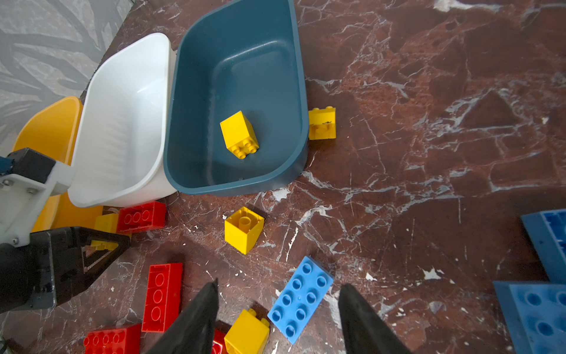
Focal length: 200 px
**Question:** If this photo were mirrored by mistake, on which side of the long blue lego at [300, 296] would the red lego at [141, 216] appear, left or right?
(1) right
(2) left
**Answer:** (1) right

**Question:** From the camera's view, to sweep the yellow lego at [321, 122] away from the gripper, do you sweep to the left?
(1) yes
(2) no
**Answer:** (2) no

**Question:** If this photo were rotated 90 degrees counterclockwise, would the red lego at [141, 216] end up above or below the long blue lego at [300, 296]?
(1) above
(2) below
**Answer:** (2) below

